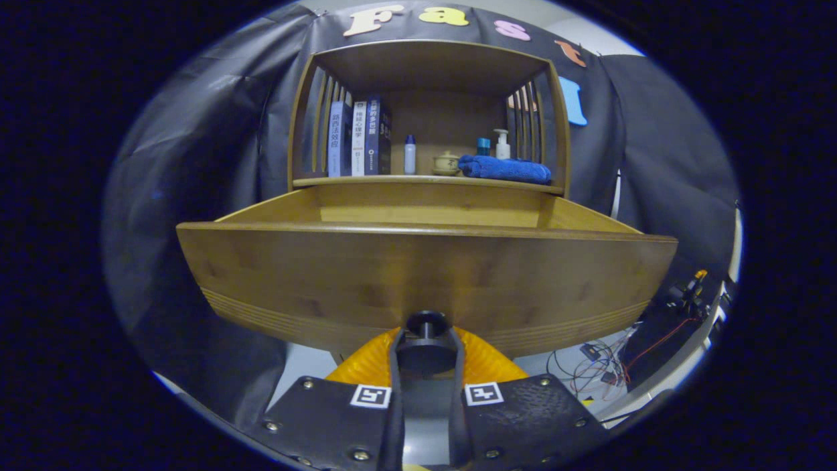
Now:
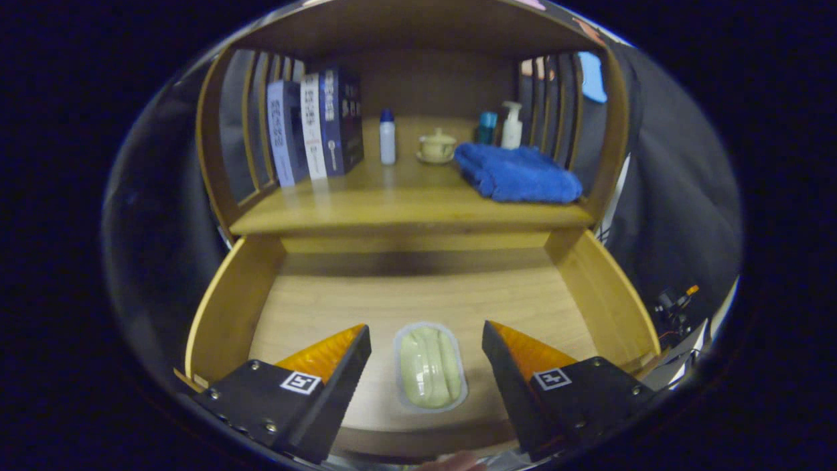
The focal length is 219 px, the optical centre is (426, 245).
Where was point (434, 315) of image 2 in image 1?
hidden
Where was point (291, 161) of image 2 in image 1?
[340, 159]
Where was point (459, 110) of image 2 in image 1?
[463, 139]
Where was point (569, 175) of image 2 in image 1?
[541, 165]
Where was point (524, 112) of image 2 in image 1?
[510, 136]
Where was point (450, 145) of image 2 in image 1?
[455, 160]
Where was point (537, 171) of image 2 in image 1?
[517, 164]
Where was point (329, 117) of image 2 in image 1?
[371, 132]
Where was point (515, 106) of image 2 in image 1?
[503, 132]
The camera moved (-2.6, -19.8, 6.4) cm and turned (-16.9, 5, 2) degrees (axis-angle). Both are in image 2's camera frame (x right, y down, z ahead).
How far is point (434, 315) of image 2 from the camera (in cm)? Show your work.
Same point in image 1: hidden, so can't triangulate
Depth ≈ 27.1 cm
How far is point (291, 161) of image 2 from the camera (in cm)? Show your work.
Same point in image 1: (340, 159)
Lens distortion: too large to triangulate
Depth ≈ 31.3 cm
